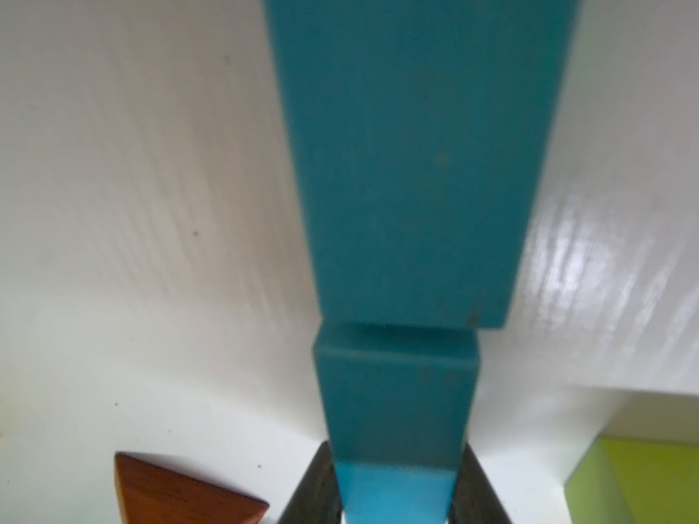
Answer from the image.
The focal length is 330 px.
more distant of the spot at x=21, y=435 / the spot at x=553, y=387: spot at x=21, y=435
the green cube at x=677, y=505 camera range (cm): 6.3
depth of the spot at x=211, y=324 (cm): 8.0
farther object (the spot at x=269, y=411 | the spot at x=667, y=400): spot at x=269, y=411
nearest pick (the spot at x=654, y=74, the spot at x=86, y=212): spot at x=654, y=74
